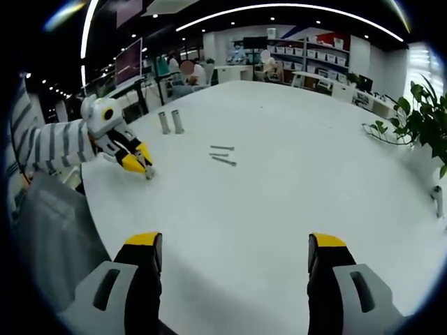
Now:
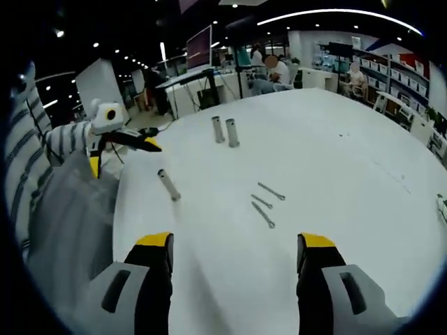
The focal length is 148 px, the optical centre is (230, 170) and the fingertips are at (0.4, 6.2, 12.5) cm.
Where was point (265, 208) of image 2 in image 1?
[223, 157]
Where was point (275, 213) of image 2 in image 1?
[232, 158]
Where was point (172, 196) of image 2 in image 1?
[146, 176]
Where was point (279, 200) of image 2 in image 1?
[231, 150]
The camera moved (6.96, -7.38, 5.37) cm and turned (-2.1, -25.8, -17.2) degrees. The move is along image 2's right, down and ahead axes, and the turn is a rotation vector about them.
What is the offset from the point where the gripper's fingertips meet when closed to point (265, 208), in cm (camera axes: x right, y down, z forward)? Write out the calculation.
Same point in image 1: (223, 157)
Lens distortion: small
With the camera's turn undone = (223, 157) rotated by (2.1, 25.8, 17.2) degrees = (298, 159)
Shift in y = 159 - 208 = -49 px
Pixels from centre = 159 - 170 = -11 px
Depth = (focal length · move down - pixels from centre · move ahead) / shift = (148 · (-7.38) - (-11) · 5.37) / (-49) = (-1092.24 - (-59.07)) / (-49) = -1033.17 / (-49) = 21.1 cm
Right of the camera ≈ 5.3 cm
Down from the camera ≈ 5.6 cm
From the fingertips = (right, down, depth) - fingertips = (5.3, 5.6, 21.1) - (0.4, 6.2, 12.5) = (4.9, -0.6, 8.6) cm
Would the fingertips close on that exact spot? no
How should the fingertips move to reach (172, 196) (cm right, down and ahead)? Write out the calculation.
Same point in image 1: (146, 176)
Lens distortion: too large to triangulate
Depth by eye ≈ 23.7 cm
Right of the camera ≈ -9.9 cm
Down from the camera ≈ 4.4 cm
From the fingertips = (right, down, depth) - fingertips = (-9.9, 4.4, 23.7) - (0.4, 6.2, 12.5) = (-10.3, -1.8, 11.2) cm
Would the fingertips close on that exact spot? no
